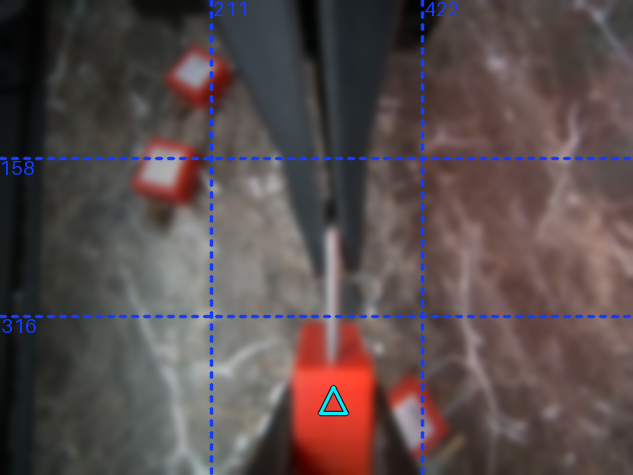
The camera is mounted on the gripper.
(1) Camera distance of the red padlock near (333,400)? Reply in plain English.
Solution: It's 6.8 centimetres away.
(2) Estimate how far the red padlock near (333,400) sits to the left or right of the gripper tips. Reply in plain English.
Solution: Estimate: 0.2 centimetres right.
